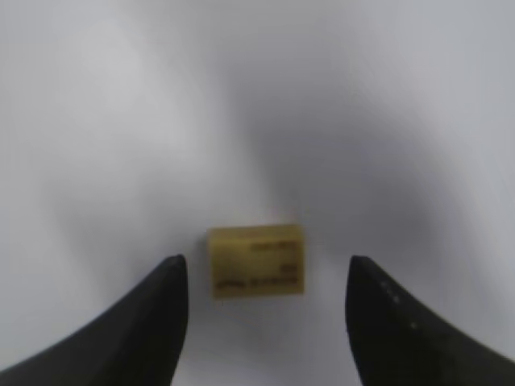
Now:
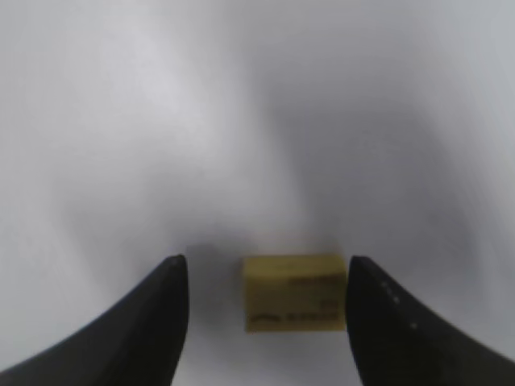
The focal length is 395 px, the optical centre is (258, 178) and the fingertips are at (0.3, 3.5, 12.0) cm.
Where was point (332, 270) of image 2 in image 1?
[291, 238]
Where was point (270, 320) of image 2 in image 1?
[235, 286]
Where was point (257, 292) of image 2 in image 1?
[223, 261]
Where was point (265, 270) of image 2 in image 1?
[229, 239]
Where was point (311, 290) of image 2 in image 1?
[272, 257]
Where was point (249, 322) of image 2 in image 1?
[216, 289]
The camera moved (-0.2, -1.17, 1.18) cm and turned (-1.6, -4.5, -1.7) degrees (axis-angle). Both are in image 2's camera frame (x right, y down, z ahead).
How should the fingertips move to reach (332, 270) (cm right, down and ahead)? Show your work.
In image 1: (291, 238)
Lens distortion: small
Without the rotation = (291, 238) rotated by (1.6, 4.5, 1.7) degrees = (321, 229)
Parallax in y = 229 - 270 = -41 px
Pixels from centre = 229 - 178 = 51 px
Depth = (focal length * move down - pixels from centre * move ahead) / parallax = (395 * (-1.17) - 51 * 1.18) / (-41) = (-462.15 - 60.18) / (-41) = -522.33 / (-41) = 12.7 cm
Right of the camera = (x - centre x) * depth / focal length = (332 - 258) * 12.7 / 395 = 2.4 cm
Down from the camera = (y - centre y) * depth / focal length = (270 - 178) * 12.7 / 395 = 3.0 cm
Offset = (right, down, depth) - fingertips = (2.4, 3.0, 12.7) - (0.3, 3.5, 12.0) = (2.1, -0.5, 0.7) cm
Between the fingers? maybe
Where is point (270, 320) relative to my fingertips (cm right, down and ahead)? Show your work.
In image 1: (235, 286)
Lens distortion: small
Without the rotation = (235, 286) rotated by (1.6, 4.5, 1.7) degrees = (263, 274)
Parallax in y = 274 - 320 = -46 px
Pixels from centre = 274 - 178 = 96 px
Depth = (focal length * move down - pixels from centre * move ahead) / parallax = (395 * (-1.17) - 96 * 1.18) / (-46) = (-462.15 - 113.28) / (-46) = -575.43 / (-46) = 12.5 cm
Right of the camera = (x - centre x) * depth / focal length = (270 - 258) * 12.5 / 395 = 0.4 cm
Down from the camera = (y - centre y) * depth / focal length = (320 - 178) * 12.5 / 395 = 4.5 cm
Offset = (right, down, depth) - fingertips = (0.4, 4.5, 12.5) - (0.3, 3.5, 12.0) = (0.1, 1.0, 0.5) cm
Between the fingers? maybe
